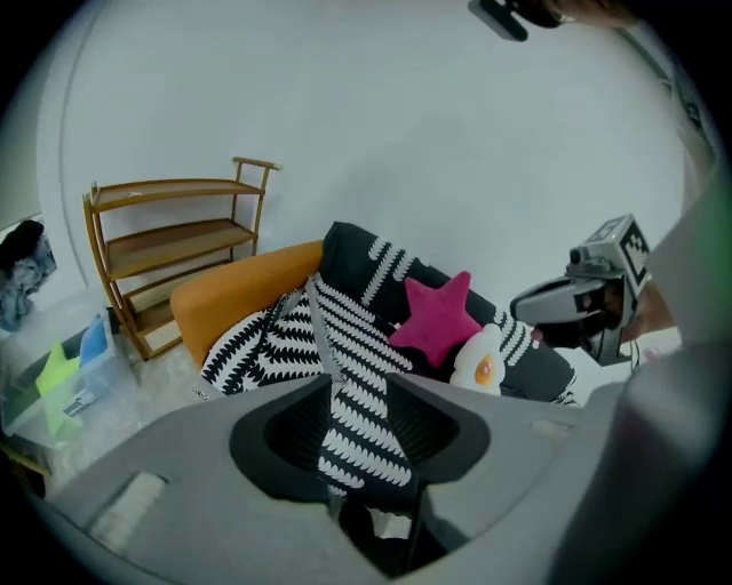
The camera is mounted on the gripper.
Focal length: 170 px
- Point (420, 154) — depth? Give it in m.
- approximately 0.547 m
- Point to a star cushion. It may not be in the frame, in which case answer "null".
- (435, 320)
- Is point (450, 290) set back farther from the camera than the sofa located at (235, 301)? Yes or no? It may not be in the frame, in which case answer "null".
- yes
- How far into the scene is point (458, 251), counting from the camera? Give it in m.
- approximately 0.635 m
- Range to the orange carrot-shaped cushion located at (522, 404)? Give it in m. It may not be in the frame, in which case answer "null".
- null
